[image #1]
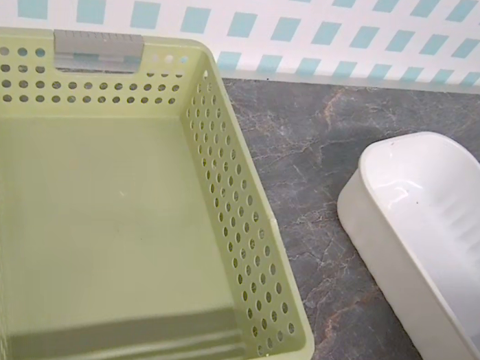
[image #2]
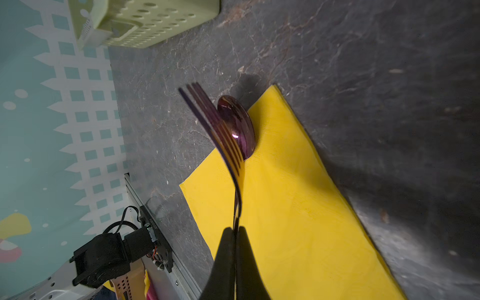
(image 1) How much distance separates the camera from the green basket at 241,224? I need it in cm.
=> 39.6 cm
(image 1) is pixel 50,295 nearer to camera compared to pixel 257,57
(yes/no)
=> yes
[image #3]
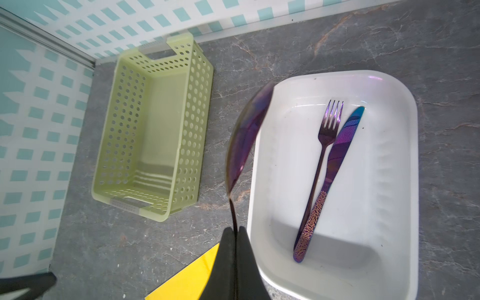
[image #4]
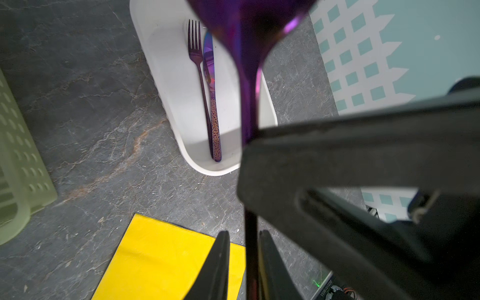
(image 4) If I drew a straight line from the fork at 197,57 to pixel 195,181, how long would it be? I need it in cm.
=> 19.6 cm
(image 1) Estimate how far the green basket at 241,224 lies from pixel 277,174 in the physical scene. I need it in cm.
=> 13.5 cm
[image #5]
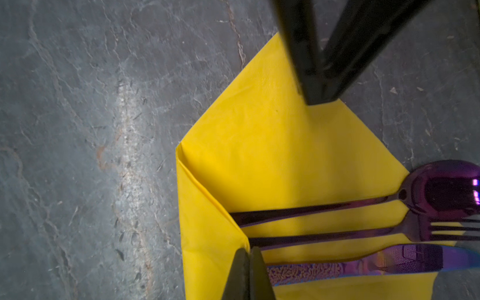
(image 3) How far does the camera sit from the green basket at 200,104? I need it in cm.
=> 31.5 cm
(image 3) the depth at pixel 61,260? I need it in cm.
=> 48.7 cm
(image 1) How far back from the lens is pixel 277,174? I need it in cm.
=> 52.0 cm
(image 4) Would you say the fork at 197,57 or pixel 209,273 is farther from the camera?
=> the fork at 197,57
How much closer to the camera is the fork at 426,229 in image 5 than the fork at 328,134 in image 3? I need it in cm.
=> 11.1 cm
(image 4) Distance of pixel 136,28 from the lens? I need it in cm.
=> 19.0 cm
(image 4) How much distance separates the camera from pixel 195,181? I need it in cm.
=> 26.8 cm
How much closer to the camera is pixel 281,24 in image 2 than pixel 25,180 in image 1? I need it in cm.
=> 28.3 cm
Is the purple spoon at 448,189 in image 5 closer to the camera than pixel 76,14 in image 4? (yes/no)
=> yes
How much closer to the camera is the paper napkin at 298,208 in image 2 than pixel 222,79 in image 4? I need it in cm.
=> 19.0 cm
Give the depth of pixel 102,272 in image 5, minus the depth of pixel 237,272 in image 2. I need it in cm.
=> 5.5 cm
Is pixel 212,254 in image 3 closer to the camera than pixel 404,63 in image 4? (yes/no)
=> yes
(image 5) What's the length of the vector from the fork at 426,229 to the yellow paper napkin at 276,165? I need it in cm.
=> 12.4 cm
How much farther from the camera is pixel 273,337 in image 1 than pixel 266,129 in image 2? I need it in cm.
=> 22.1 cm
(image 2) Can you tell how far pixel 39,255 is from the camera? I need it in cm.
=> 53.0 cm
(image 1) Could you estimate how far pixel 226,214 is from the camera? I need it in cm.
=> 41.5 cm
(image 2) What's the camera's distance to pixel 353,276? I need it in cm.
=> 10.4 cm
